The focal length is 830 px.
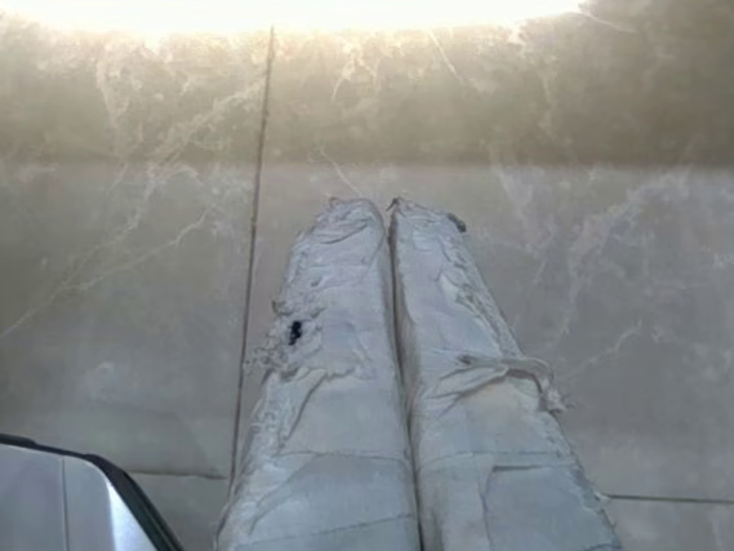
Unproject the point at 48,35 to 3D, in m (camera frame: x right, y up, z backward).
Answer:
(-0.379, 0.285, -0.963)

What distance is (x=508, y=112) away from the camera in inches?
36.16

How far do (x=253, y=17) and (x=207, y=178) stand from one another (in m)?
0.21

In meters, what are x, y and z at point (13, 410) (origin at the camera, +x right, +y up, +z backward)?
(-0.357, -0.137, -0.814)

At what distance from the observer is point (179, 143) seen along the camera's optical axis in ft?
3.00

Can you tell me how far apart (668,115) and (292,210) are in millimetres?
418

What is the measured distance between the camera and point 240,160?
35.59 inches

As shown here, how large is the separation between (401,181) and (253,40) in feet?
0.81

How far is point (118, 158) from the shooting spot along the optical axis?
2.978ft

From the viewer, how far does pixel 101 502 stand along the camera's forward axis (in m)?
0.54

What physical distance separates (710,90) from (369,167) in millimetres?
380

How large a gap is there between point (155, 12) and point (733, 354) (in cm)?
73.3

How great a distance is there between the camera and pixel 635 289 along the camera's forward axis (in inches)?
33.37

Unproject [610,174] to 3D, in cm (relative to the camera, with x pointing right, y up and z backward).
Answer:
(25.5, 10.6, -89.1)

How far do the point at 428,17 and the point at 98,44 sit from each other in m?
0.39

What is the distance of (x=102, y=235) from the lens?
877 millimetres

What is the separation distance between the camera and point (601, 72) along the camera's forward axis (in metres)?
0.94

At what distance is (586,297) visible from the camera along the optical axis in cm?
84.5
